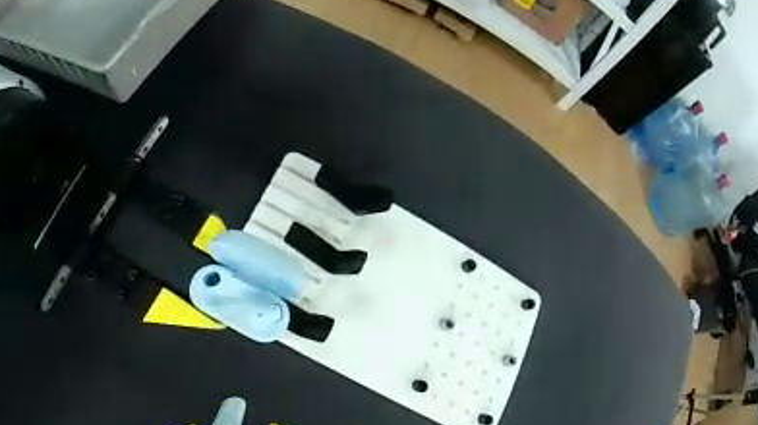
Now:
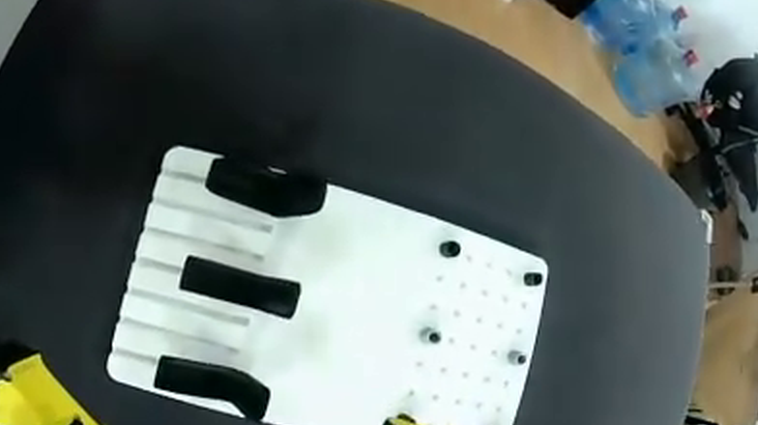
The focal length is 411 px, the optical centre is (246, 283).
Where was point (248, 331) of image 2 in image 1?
[319, 288]
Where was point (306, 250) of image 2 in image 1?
[371, 241]
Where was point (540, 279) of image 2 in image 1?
[533, 305]
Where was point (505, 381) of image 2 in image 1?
[498, 378]
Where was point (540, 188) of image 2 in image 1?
[544, 242]
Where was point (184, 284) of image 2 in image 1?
[287, 239]
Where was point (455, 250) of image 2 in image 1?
[472, 268]
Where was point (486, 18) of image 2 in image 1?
[541, 122]
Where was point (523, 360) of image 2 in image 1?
[513, 362]
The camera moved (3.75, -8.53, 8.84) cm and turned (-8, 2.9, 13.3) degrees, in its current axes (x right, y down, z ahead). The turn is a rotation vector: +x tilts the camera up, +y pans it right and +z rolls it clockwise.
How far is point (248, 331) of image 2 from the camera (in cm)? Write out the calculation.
In image 1: (319, 288)
Lens distortion: small
With the camera's turn undone = (319, 288) rotated by (8, -2.9, -13.3) degrees = (291, 216)
Disparity in y = 216 - 331 = -115 px
Pixels from centre = 216 - 283 = -67 px
Depth = (focal length * move down - pixels from centre * move ahead) / disparity = (411 * (-8.53) - (-67) * 8.84) / (-115) = (-3505.83 - (-592.28)) / (-115) = -2913.55 / (-115) = 25.3 cm
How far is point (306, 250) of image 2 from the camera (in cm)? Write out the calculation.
In image 1: (371, 241)
Lens distortion: small
With the camera's turn undone = (371, 241) rotated by (8, -2.9, -13.3) degrees = (332, 157)
Disparity in y = 157 - 250 = -93 px
Pixels from centre = 157 - 283 = -126 px
Depth = (focal length * move down - pixels from centre * move ahead) / disparity = (411 * (-8.53) - (-126) * 8.84) / (-93) = (-3505.83 - (-1113.84)) / (-93) = -2391.99 / (-93) = 25.7 cm
